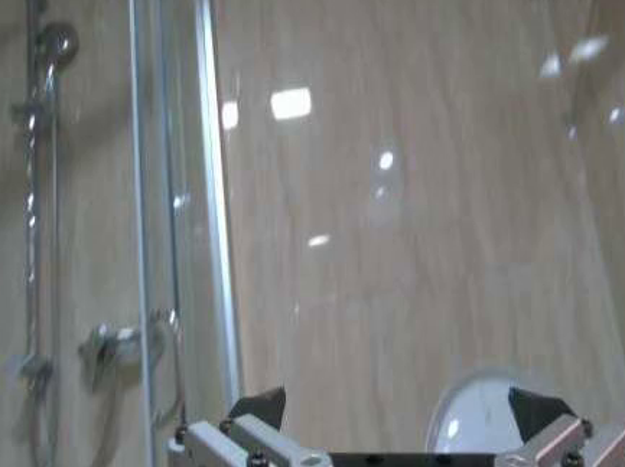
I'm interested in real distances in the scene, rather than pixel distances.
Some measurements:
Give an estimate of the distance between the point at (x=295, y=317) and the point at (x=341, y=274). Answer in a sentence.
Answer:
A straight line from the point at (x=295, y=317) to the point at (x=341, y=274) would be 15.6 cm long.
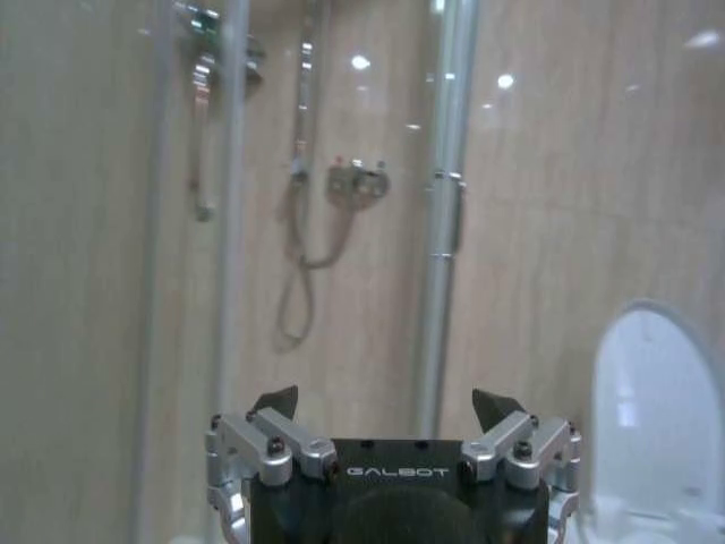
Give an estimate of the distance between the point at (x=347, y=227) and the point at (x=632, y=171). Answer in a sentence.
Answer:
A straight line from the point at (x=347, y=227) to the point at (x=632, y=171) would be 98.4 cm long.
